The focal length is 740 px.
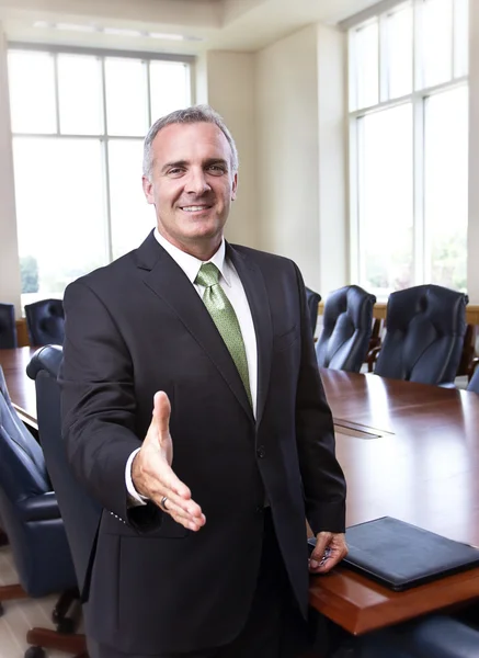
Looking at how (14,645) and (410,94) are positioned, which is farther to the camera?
(410,94)

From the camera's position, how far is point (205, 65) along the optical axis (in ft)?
30.7

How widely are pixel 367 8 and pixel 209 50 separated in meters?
2.21

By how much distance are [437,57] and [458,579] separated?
23.1ft

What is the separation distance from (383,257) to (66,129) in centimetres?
420

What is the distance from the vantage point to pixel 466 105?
7.21 m

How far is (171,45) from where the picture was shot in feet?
30.0

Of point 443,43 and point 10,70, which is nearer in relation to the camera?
point 443,43

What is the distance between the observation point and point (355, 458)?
2.33 m

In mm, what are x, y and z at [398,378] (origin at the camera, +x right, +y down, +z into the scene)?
(926, 291, 4301)

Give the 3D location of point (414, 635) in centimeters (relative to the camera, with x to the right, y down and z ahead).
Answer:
(31, 54, 130)

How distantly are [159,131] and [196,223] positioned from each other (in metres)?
0.19

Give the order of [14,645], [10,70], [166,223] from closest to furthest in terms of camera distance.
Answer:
[166,223] → [14,645] → [10,70]

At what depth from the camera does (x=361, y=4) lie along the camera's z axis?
7828 mm

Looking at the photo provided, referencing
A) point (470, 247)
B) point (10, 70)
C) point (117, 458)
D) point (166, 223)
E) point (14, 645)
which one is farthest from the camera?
point (10, 70)

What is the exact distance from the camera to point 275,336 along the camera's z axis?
140 centimetres

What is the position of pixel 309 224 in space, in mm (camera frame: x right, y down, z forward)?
(837, -1249, 8812)

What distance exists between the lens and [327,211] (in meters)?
8.66

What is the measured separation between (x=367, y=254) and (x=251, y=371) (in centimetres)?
758

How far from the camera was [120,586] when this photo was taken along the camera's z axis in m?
1.28

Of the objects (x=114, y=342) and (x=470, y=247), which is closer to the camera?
(x=114, y=342)

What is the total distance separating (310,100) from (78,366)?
7.89 meters

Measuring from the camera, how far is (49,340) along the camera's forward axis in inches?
255
